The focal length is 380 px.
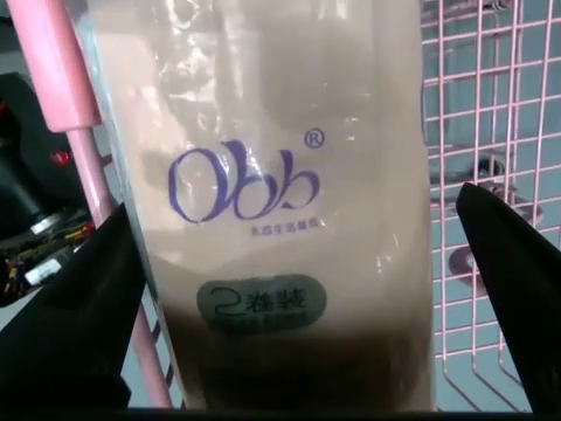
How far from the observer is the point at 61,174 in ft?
1.939

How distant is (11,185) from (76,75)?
0.631m

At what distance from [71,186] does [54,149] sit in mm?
63

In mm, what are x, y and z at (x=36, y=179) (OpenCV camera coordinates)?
(-391, -49, 609)

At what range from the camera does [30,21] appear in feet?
0.304

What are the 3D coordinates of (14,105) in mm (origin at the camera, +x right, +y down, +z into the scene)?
(-388, -152, 554)

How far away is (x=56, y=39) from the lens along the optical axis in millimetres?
95

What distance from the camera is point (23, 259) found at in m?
0.722

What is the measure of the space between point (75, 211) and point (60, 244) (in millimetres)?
104

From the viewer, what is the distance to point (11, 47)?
0.528 m

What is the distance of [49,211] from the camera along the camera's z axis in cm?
64.3

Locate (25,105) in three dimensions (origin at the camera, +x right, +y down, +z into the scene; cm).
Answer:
(-37.0, -15.1, 55.1)

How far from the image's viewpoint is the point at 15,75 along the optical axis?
0.535m

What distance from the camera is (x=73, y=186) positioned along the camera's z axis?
0.604 m

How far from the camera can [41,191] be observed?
626 mm

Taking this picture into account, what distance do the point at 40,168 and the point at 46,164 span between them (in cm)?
1.5
